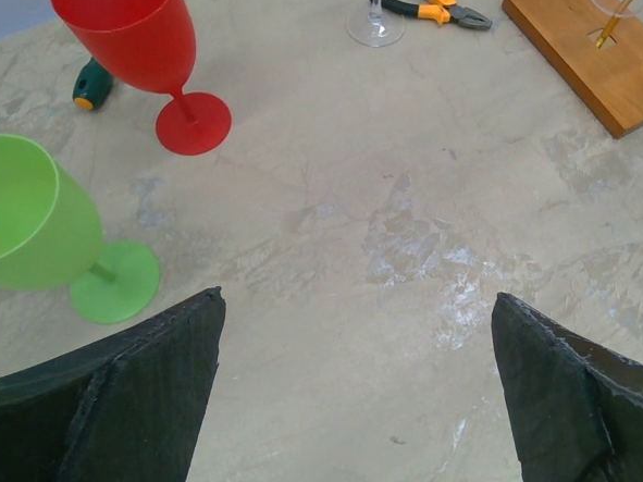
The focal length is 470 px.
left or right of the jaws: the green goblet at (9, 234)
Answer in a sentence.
The side of the gripper that the green goblet at (9, 234) is on is the left.
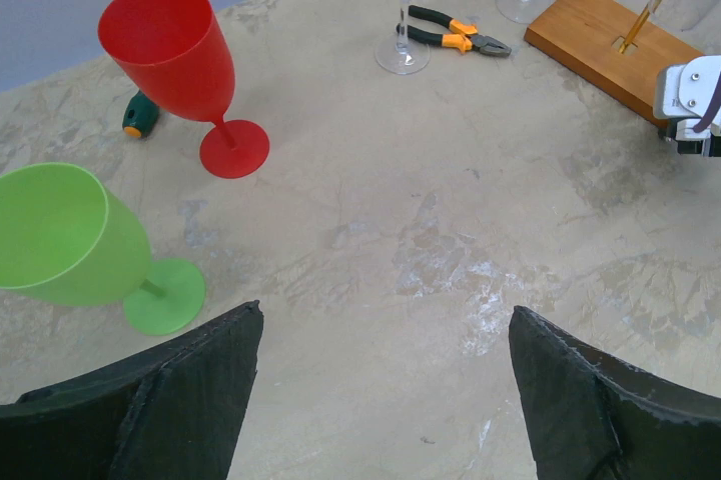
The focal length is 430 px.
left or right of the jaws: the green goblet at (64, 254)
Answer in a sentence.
The side of the gripper that the green goblet at (64, 254) is on is the left.
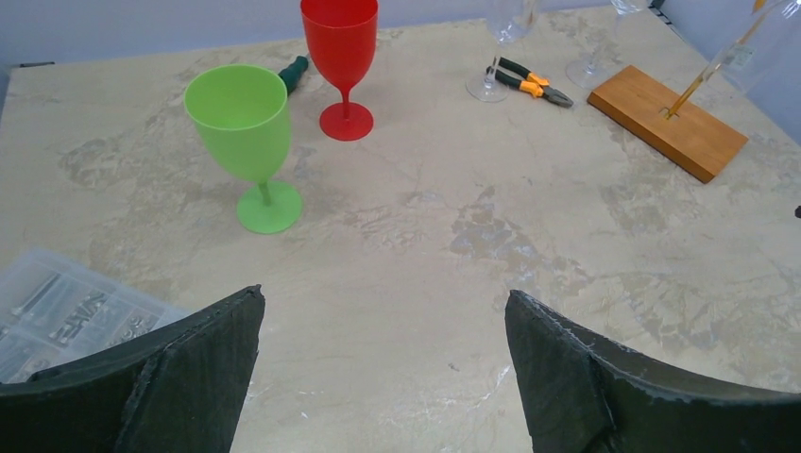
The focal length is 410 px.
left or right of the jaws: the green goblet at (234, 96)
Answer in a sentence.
The side of the gripper that the green goblet at (234, 96) is on is the left.
